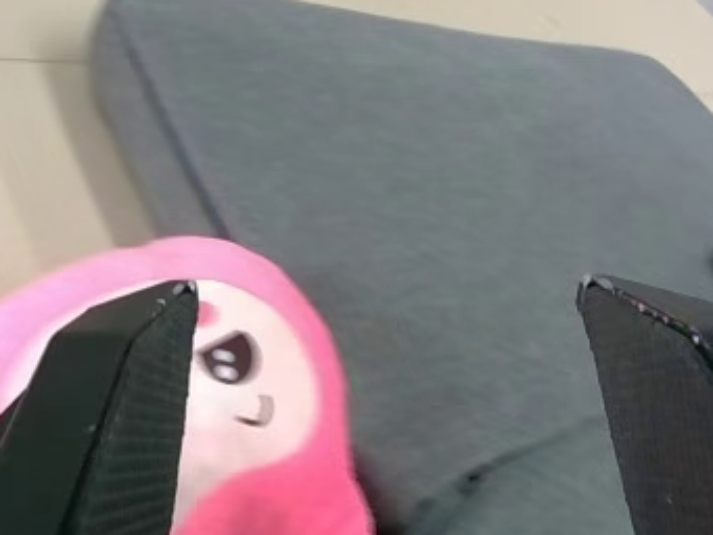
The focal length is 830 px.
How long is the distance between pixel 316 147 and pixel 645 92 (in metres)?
0.251

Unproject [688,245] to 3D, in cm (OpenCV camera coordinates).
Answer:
(13.5, -0.9, 34.1)

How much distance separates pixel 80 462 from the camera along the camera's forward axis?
0.063 m

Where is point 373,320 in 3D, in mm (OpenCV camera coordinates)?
(4, 14, 224)

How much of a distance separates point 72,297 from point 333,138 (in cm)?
11.7

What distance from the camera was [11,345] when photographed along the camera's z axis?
171 millimetres

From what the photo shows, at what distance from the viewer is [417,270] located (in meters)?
0.245

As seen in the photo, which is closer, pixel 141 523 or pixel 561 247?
pixel 141 523

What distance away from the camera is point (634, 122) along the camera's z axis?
40.8 centimetres

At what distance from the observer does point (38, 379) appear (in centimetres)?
7.1

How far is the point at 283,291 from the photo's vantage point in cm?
19.8

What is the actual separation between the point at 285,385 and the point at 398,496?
44 millimetres

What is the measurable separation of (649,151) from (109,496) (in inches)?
14.50

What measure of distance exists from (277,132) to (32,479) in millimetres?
208

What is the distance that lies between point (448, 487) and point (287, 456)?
0.172 ft

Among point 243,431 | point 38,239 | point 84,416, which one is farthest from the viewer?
point 38,239

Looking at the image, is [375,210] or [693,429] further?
[375,210]

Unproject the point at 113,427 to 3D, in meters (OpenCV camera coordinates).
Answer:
(-0.020, 0.013, 0.068)

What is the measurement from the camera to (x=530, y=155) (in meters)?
0.326

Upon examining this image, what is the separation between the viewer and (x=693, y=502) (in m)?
0.074

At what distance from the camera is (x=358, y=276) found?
0.233 m

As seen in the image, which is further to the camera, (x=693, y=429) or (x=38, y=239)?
(x=38, y=239)

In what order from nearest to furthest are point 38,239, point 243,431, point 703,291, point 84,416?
point 84,416 → point 243,431 → point 38,239 → point 703,291
